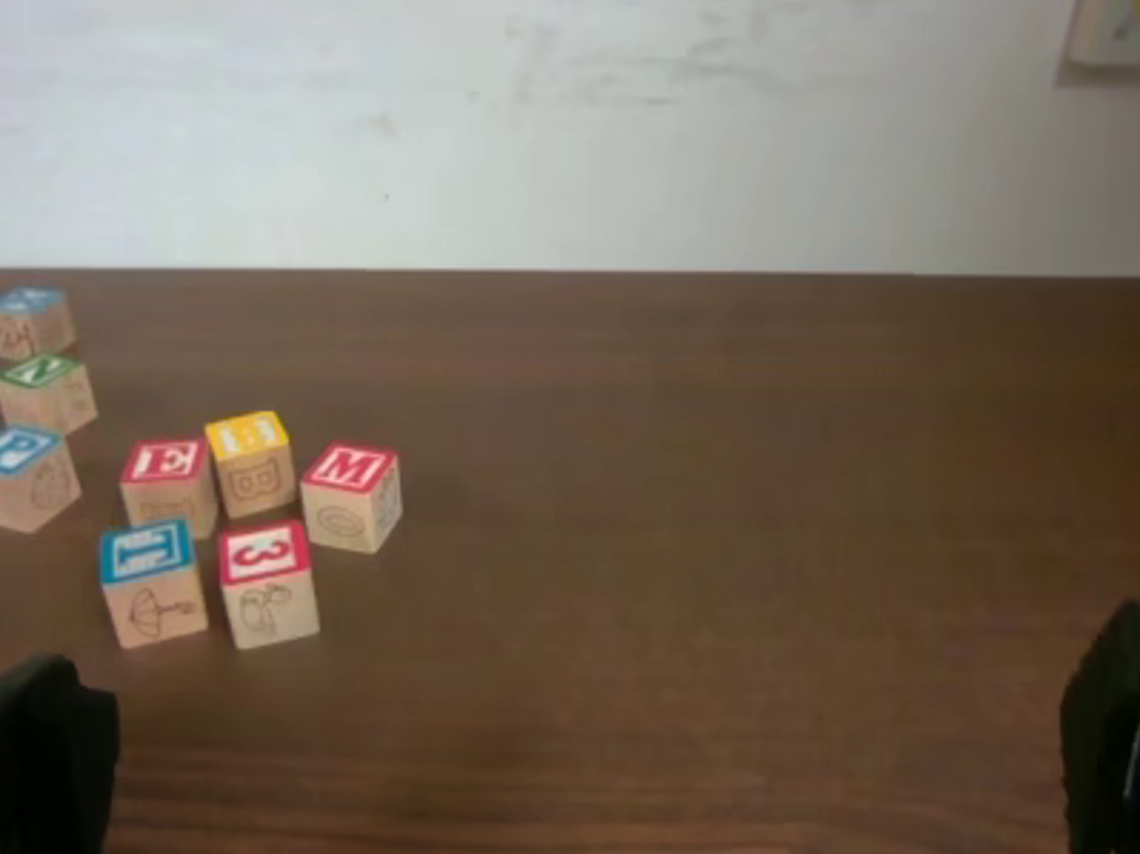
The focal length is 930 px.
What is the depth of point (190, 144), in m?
0.591
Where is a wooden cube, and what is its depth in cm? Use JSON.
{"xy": [152, 592], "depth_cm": 32.3}
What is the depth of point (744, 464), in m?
0.433
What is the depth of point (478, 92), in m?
0.574
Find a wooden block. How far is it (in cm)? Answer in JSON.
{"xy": [355, 481], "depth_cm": 36.7}
